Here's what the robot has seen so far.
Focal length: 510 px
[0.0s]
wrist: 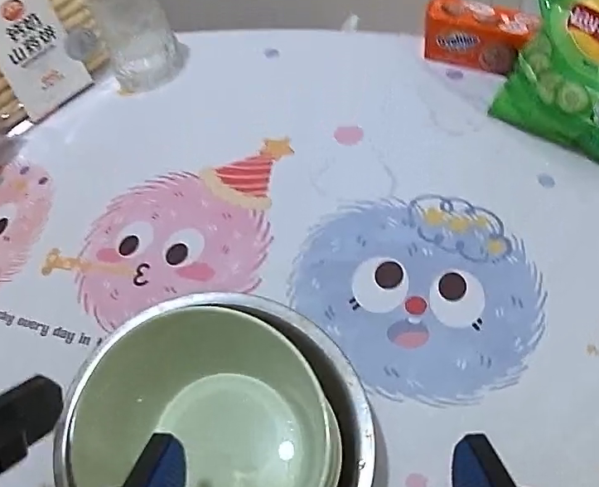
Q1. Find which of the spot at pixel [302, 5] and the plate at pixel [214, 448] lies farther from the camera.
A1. The spot at pixel [302, 5].

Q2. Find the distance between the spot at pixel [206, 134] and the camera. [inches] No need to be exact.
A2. Approximately 18 inches.

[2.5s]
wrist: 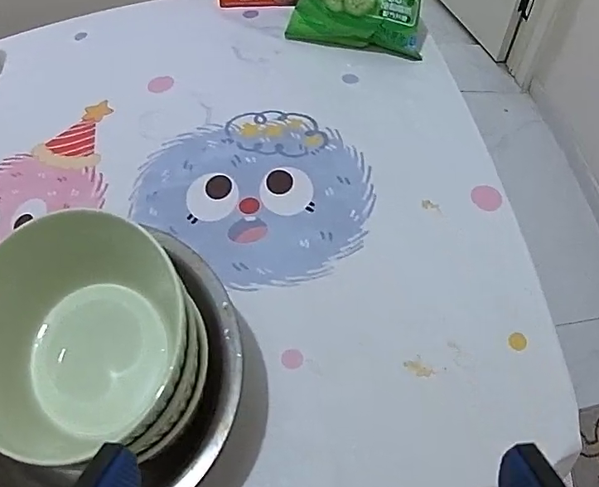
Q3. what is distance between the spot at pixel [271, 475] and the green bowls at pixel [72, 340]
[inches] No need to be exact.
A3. Approximately 5 inches.

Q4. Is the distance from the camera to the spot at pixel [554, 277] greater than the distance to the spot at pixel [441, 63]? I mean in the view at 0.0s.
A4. No.

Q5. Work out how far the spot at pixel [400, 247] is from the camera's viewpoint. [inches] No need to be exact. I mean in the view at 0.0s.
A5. Approximately 14 inches.

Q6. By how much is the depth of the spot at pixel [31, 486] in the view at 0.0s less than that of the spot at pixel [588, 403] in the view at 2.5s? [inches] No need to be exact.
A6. 26 inches.

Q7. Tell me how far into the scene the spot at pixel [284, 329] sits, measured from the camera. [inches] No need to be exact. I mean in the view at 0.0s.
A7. Approximately 11 inches.

